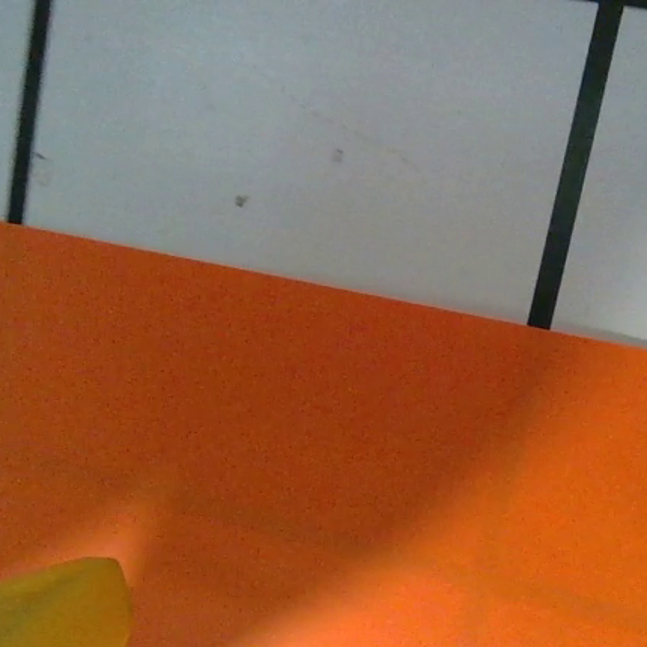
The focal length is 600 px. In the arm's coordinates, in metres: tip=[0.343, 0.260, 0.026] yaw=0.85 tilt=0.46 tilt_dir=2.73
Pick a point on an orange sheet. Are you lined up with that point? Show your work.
Orange sheet: at (373, 507)
Where the gripper would land: (424, 559)
Error right in the image: about -0.008 m
Error up in the image: about 0.009 m
Image right, in the arm's axes = (cos(yaw), sin(yaw)) = (cos(0.85), sin(0.85)) = (0.660, 0.751)
Image up, in the arm's axes = (-sin(yaw), cos(yaw)) = (-0.751, 0.660)
Move = error right * image right + error up * image up = -0.008 * (0.660, 0.751) + 0.009 * (-0.751, 0.660) = (-0.012, 0.000) m
New position = tip + move = (0.343, 0.260) + (-0.012, 0.000) = (0.331, 0.260) m
Length of the move = sqrt((-0.012)^2 + 0.000^2) = 0.012 m
Lined up (within 0.02 m)? 0.012 < 0.02, so yes
